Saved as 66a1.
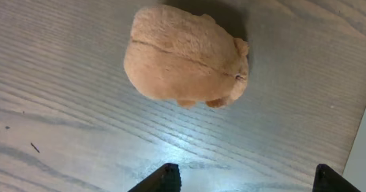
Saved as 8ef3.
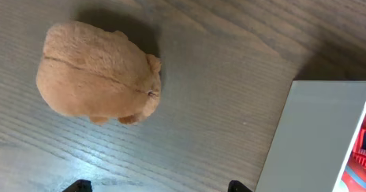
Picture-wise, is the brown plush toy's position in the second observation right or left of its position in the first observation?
Left
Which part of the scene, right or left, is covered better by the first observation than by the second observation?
Left
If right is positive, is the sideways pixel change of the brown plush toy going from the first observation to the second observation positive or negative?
Negative
